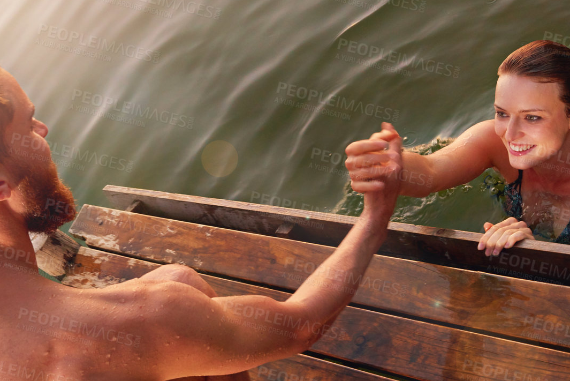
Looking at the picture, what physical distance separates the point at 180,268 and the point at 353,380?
0.96m

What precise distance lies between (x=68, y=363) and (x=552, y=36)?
4912 millimetres

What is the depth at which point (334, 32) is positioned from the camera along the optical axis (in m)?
5.93

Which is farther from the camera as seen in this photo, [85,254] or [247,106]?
[247,106]

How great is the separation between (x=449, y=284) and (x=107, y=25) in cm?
617

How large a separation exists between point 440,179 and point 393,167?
606 millimetres

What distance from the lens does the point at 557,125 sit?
2789mm

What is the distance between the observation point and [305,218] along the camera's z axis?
3.23m

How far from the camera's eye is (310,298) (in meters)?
2.17

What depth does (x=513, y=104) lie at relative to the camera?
2783 mm

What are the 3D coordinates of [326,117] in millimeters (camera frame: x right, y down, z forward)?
(382, -666, 5362)

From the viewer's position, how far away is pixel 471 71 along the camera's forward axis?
518cm

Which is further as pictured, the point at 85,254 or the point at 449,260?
the point at 85,254

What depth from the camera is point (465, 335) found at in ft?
8.21

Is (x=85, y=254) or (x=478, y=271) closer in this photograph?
(x=478, y=271)

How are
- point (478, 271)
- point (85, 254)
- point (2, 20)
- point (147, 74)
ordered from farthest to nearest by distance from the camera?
point (2, 20), point (147, 74), point (85, 254), point (478, 271)

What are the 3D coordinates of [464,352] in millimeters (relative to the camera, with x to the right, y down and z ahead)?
(782, 703, 2466)

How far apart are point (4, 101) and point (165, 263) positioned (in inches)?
73.8

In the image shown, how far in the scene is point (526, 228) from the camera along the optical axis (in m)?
2.72

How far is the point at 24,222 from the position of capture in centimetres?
193

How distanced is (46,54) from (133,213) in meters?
4.85

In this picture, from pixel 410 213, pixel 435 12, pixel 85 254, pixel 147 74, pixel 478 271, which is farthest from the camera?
pixel 147 74

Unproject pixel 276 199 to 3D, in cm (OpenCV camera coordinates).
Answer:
(-7, 8, 507)
